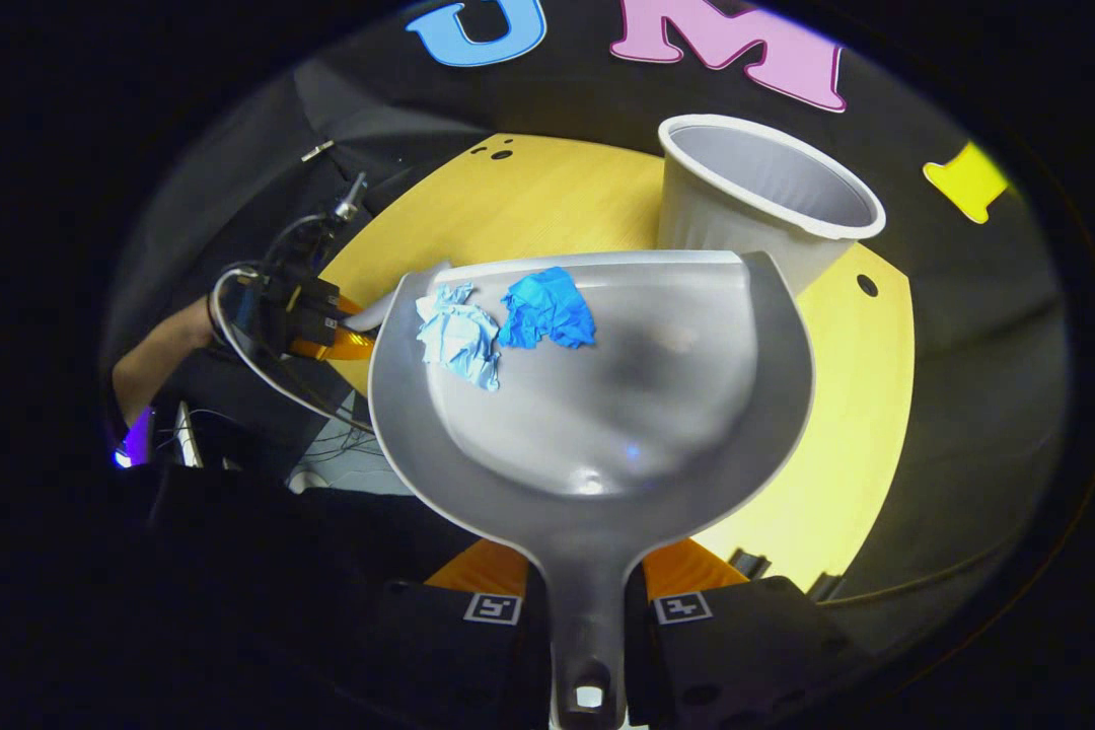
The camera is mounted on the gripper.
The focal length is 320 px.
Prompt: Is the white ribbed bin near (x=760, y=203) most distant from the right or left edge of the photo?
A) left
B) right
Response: A

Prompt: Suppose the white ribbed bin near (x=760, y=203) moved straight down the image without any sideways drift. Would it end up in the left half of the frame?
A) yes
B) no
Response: B

